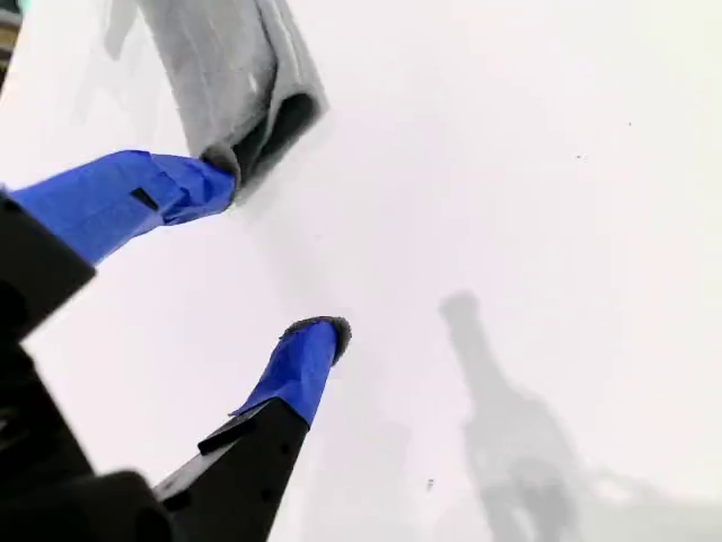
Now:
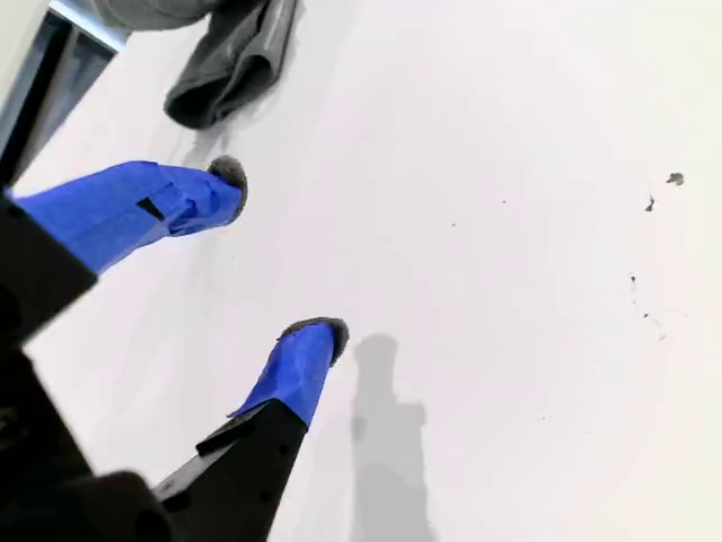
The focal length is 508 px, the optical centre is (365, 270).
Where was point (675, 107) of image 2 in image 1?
out of view
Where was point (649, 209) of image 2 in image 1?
out of view
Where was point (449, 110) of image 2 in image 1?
[554, 80]
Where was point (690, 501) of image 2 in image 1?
out of view
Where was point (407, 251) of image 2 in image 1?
[555, 219]
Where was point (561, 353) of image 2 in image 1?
out of view
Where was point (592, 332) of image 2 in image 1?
out of view
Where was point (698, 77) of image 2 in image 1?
out of view
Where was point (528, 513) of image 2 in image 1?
out of view
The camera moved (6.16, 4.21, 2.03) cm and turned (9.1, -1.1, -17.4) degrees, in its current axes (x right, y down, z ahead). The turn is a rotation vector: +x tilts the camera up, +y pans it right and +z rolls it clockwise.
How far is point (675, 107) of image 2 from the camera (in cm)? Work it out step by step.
Same point in image 1: out of view, so can't triangulate
Estimated depth ≈ 13.4 cm
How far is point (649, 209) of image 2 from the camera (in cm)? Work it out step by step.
Same point in image 1: out of view, so can't triangulate
Estimated depth ≈ 12.9 cm
